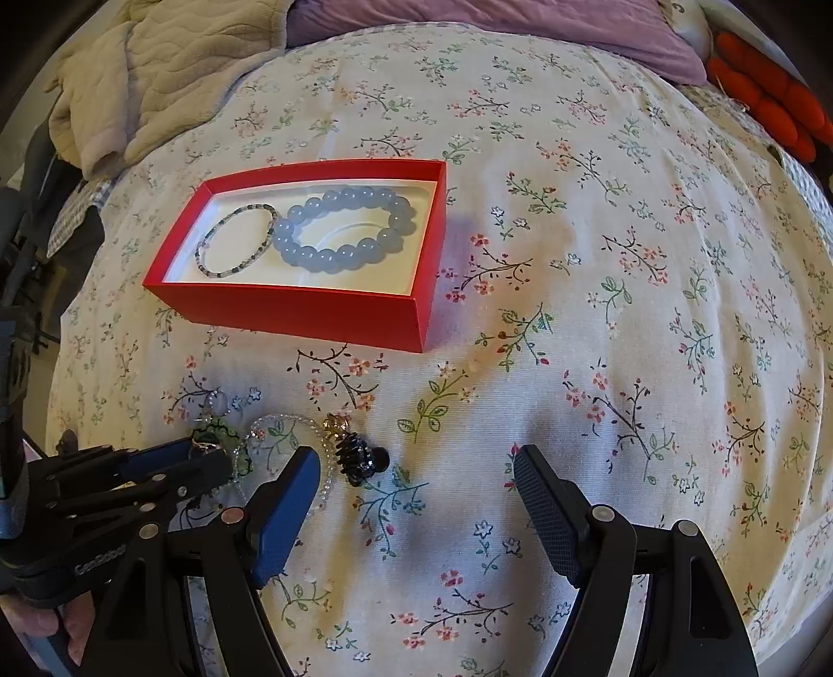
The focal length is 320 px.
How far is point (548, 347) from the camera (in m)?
0.160
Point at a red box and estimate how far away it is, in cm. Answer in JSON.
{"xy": [292, 308], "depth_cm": 14.5}
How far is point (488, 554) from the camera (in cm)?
13.8
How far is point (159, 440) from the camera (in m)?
0.170
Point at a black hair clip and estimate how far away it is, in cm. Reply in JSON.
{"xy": [361, 460], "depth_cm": 14.9}
